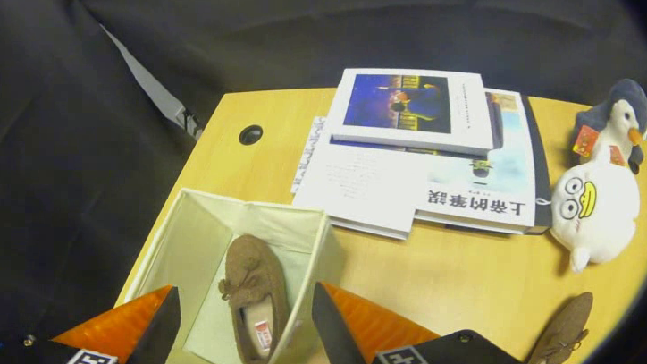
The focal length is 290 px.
<question>please estimate depth for the spot at (421, 177)
(Unit: cm)</question>
<answer>38.0 cm</answer>
<question>Is it the spot at (56, 127) or the spot at (330, 265) that's farther from the camera?</question>
<answer>The spot at (56, 127)</answer>
<question>Now find how far the wooden table seen at (436, 279) is from the spot at (71, 215). (Unit: cm)</question>
<answer>94.2 cm</answer>
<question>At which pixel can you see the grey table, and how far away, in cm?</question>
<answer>Can't see any grey table</answer>
